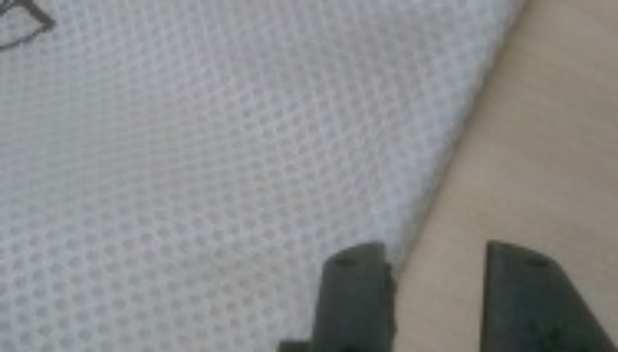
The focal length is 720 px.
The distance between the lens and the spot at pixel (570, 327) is 7 centimetres.
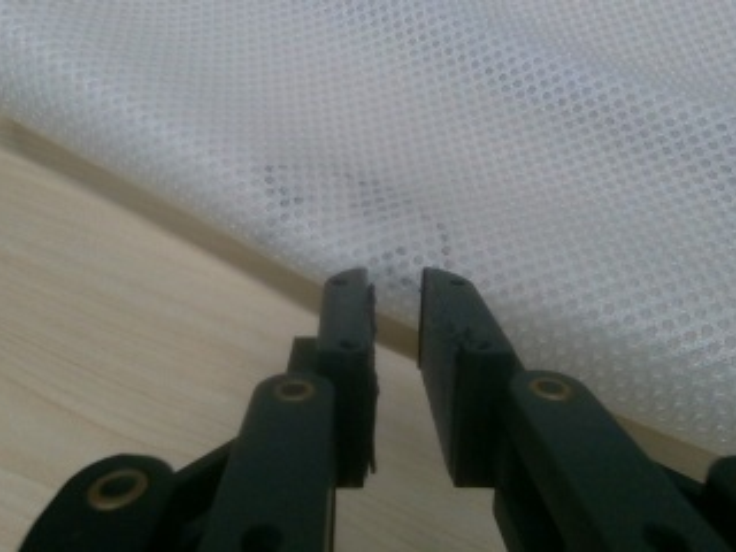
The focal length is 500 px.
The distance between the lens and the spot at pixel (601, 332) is 11 centimetres.
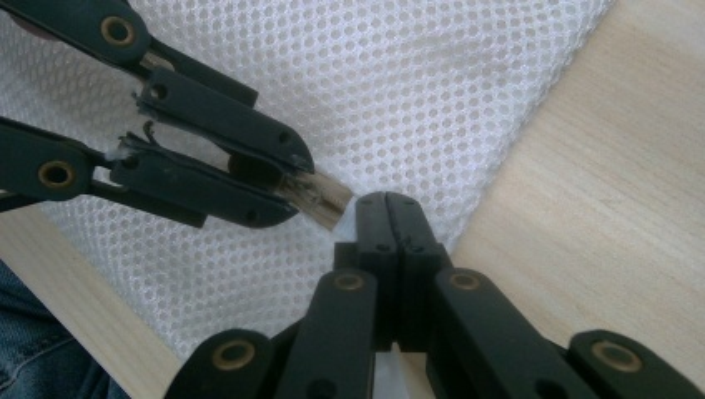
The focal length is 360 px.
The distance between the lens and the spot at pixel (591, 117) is 11 centimetres.
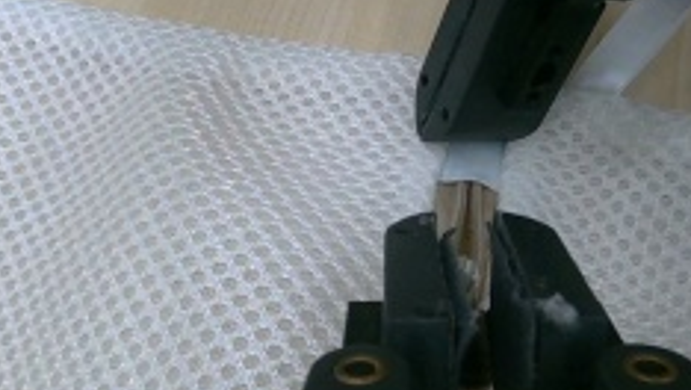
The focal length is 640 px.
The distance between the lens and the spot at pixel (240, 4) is 18 centimetres.
